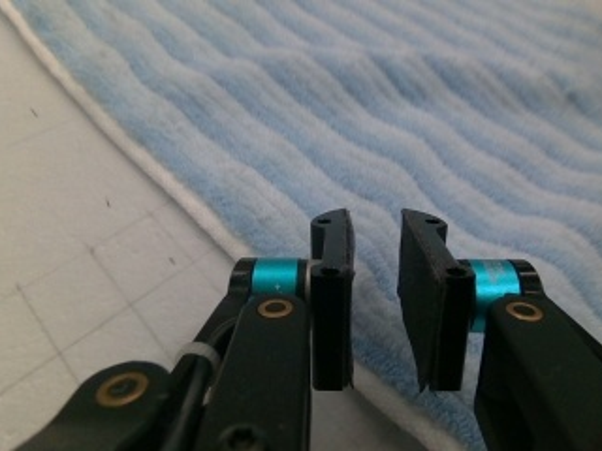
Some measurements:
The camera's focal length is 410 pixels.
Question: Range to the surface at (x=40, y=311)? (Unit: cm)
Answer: The surface at (x=40, y=311) sits about 11.6 centimetres away.

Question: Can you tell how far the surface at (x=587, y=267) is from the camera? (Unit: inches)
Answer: 5.1 inches, roughly.

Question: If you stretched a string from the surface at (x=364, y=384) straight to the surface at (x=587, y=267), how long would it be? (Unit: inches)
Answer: About 3.4 inches, straight-line.

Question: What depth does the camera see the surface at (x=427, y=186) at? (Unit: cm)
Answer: 14.7 centimetres.

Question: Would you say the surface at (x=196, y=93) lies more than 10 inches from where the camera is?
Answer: no

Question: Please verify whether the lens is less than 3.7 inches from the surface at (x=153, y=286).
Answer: no

